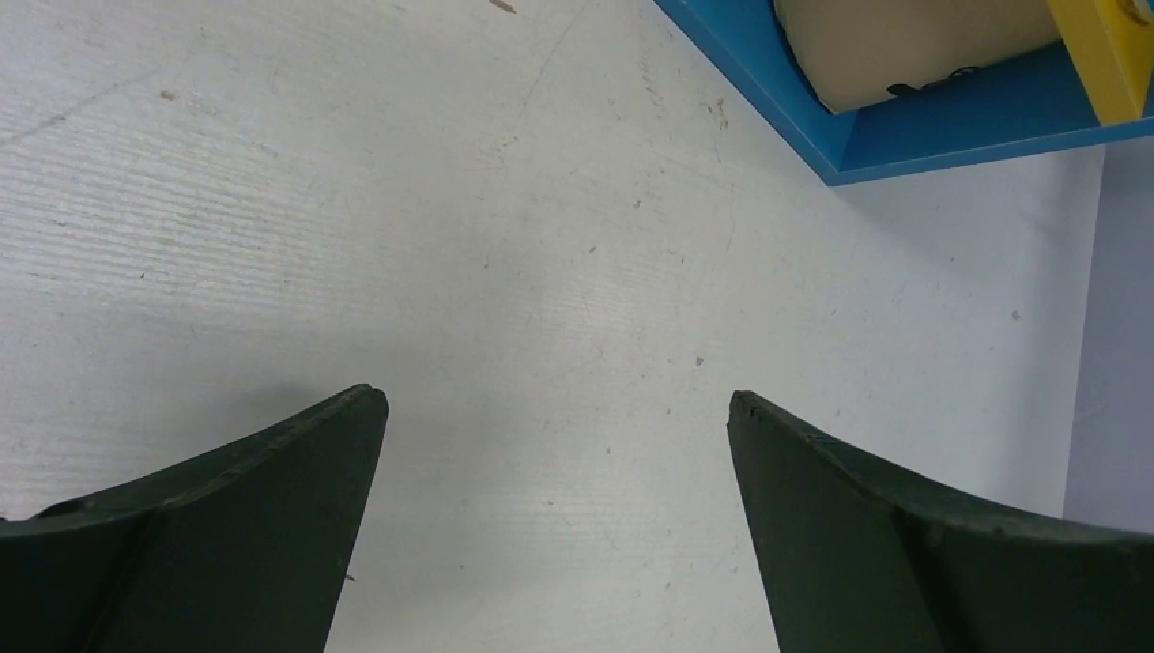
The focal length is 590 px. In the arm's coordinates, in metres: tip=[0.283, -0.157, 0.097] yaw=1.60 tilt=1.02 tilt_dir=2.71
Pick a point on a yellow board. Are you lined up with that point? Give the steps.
Yellow board: at (1108, 33)
Where the gripper would land, going straight down: (426, 374)
Gap right in the picture ≈ 0.196 m
Gap up in the picture ≈ 0.123 m
Picture right, in the arm's axes = (cos(yaw), sin(yaw)) = (cos(1.60), sin(1.60)) = (-0.029, 1.000)
Picture up, in the arm's axes = (-sin(yaw), cos(yaw)) = (-1.000, -0.029)
Move = gap right * picture right + gap up * picture up = 0.196 * (-0.029, 1.000) + 0.123 * (-1.000, -0.029) = (-0.129, 0.192) m
Goal = tip + move = (0.283, -0.157) + (-0.129, 0.192) = (0.154, 0.035) m
Distance to move = sqrt((-0.129)^2 + 0.192^2) = 0.231 m
Lined up (within 0.02 m)? 0.231 >= 0.02, so no
